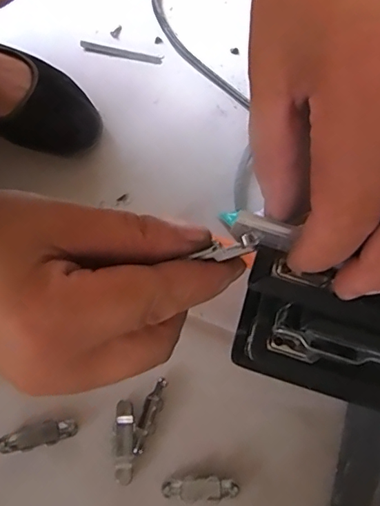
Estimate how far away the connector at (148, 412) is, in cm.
38.6
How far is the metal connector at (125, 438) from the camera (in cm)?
37.9
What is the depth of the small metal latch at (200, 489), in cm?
37.3
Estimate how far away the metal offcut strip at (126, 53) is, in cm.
54.7
